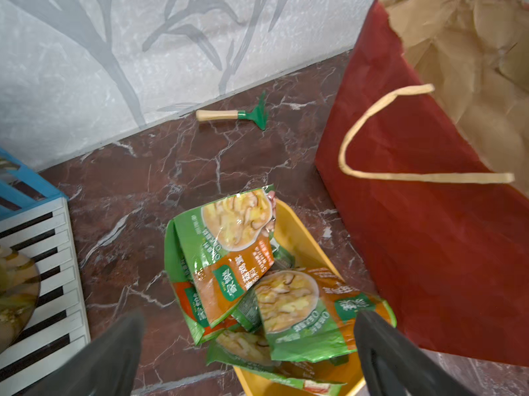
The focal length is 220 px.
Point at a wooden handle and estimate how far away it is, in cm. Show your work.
Pixel: (204, 114)
Endpoints: (195, 115), (237, 115)
Size in the image = 237 - 195 = 42 px
True size ≈ 8.9 cm
Depth = focal length · true size / size in the image = 220 · 8.9 / 42 = 46.6 cm
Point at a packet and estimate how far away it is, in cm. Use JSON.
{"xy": [224, 230], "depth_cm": 26.9}
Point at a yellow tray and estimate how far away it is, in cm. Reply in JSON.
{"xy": [292, 235], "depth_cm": 34.9}
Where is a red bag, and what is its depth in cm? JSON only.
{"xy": [466, 264], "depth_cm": 20.4}
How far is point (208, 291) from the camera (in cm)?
25.3
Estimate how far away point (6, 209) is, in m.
0.352
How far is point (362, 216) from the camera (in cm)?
32.7
